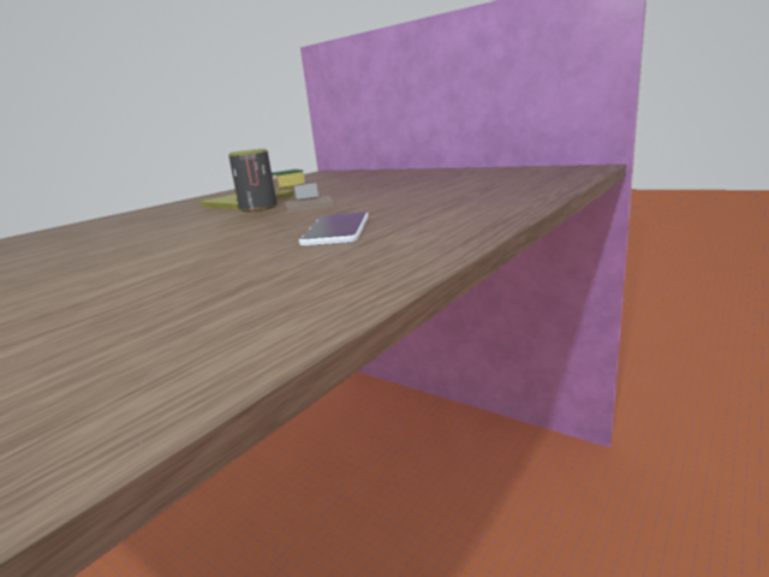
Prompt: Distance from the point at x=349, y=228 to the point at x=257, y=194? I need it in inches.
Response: Roughly 13 inches.

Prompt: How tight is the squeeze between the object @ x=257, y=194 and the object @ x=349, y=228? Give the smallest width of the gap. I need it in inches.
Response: Roughly 8 inches.

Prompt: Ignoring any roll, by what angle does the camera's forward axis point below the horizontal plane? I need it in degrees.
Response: Roughly 20°.

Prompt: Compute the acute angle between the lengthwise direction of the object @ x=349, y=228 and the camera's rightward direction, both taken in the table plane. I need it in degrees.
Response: Roughly 86°.

